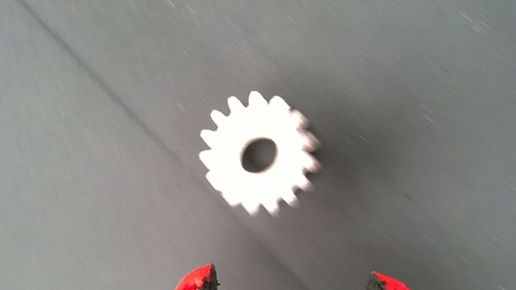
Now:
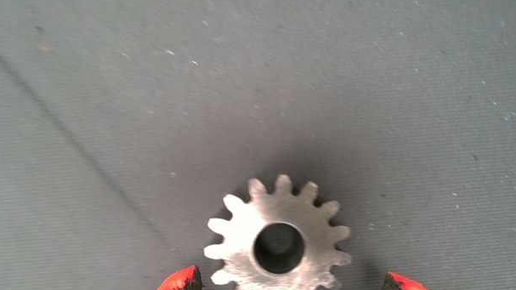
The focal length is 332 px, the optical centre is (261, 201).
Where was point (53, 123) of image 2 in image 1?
[87, 68]
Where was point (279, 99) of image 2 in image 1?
[262, 33]
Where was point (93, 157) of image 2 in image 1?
[118, 94]
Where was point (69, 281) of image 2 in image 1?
[110, 193]
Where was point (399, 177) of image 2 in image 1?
[370, 94]
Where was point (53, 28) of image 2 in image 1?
out of view
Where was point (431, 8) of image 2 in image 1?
out of view
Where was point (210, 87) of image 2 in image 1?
[204, 27]
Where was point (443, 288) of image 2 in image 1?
[412, 193]
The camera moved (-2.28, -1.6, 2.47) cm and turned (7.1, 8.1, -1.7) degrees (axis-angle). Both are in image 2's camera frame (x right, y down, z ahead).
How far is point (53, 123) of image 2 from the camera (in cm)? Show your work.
In image 1: (87, 68)
Lens distortion: small
With the camera's turn undone = (87, 68) rotated by (-7.1, -8.1, 1.7) degrees = (35, 99)
Parallax in y = 99 - 123 = -24 px
Pixels from centre = 99 - 201 = -102 px
Depth = (focal length × move down - pixels from centre × move ahead) / parallax = (332 × (-1.6) - (-102) × 2.47) / (-24) = (-531.2 - (-251.94)) / (-24) = -279.26 / (-24) = 11.6 cm
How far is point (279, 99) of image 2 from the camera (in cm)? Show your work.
In image 1: (262, 33)
Lens distortion: small
With the camera's turn undone = (262, 33) rotated by (-7.1, -8.1, 1.7) degrees = (220, 80)
Parallax in x = 220 - 279 = -59 px
Pixels from centre = 220 - 261 = -41 px
Depth = (focal length × move right - pixels from centre × move ahead) / parallax = (332 × (-2.28) - (-41) × 2.47) / (-59) = (-756.96 - (-101.27)) / (-59) = -655.69 / (-59) = 11.1 cm
